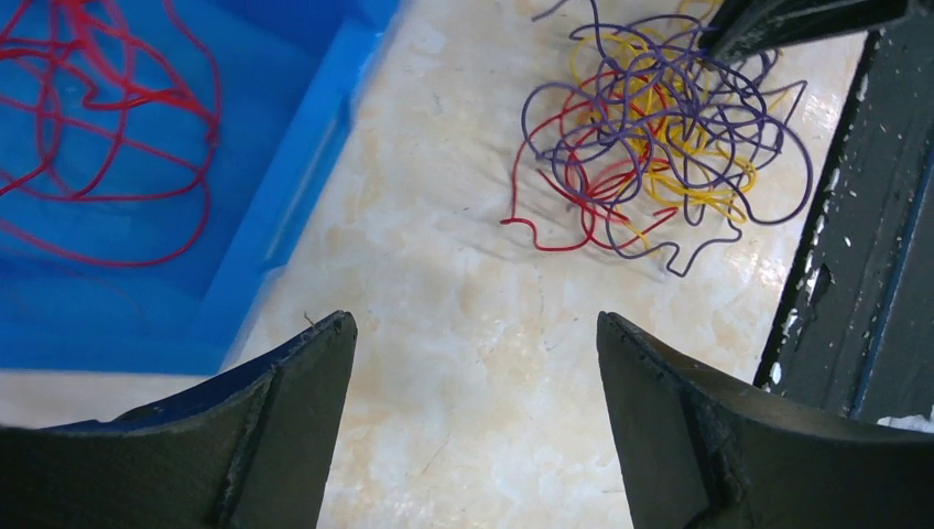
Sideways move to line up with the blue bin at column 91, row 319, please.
10.8 centimeters left.

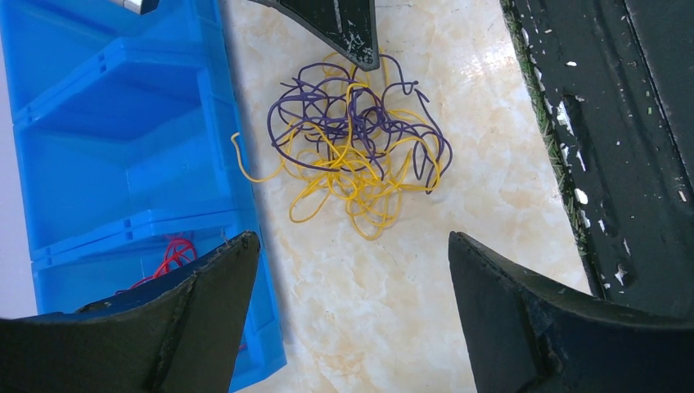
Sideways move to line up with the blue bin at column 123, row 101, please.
23.9 centimeters left.

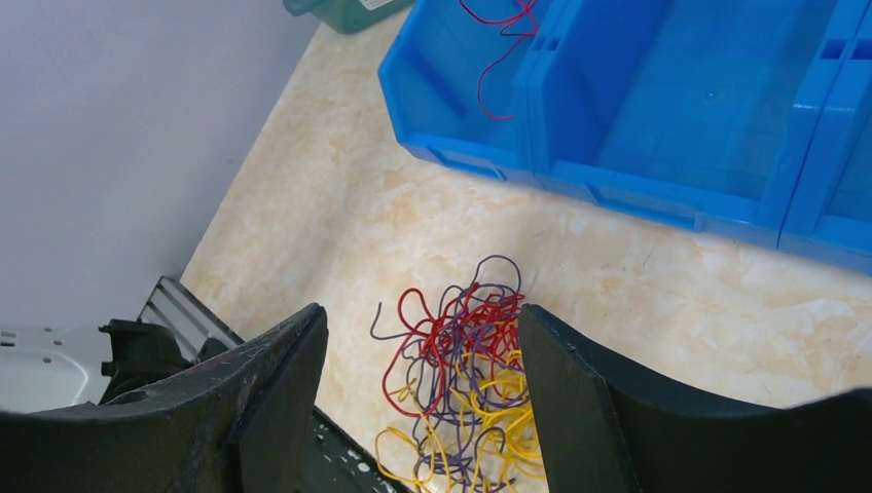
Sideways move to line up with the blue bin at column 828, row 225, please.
19.9 centimeters right.

